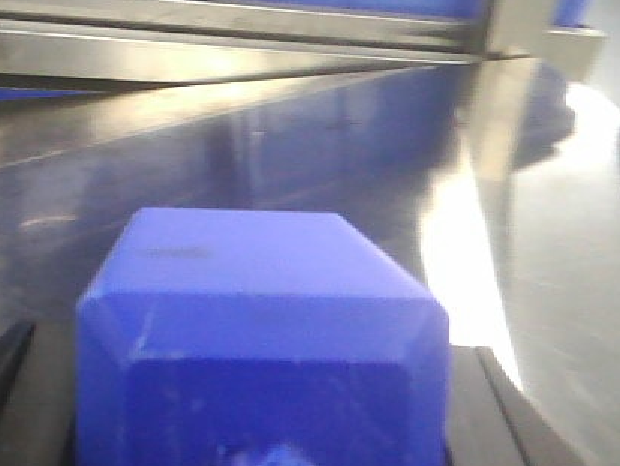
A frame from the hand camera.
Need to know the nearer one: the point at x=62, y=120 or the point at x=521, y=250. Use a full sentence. Of the point at x=62, y=120 and the point at x=521, y=250, the one in front from the camera's view is the point at x=521, y=250.
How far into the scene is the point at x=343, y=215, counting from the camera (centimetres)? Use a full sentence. The range from the camera to the point at x=343, y=215 is 52.7 cm.
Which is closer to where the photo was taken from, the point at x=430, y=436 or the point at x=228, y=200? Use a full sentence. Of the point at x=430, y=436 and the point at x=228, y=200, the one in front from the camera's view is the point at x=430, y=436.
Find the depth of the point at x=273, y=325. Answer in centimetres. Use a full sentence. From where the picture was taken, the point at x=273, y=325 is about 7.9 cm away.
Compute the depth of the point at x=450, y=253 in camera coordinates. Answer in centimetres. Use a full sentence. From the look of it, the point at x=450, y=253 is 51.8 cm from the camera.
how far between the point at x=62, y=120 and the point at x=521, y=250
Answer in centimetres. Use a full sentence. The straight-line distance between the point at x=62, y=120 and the point at x=521, y=250 is 38.6 cm.
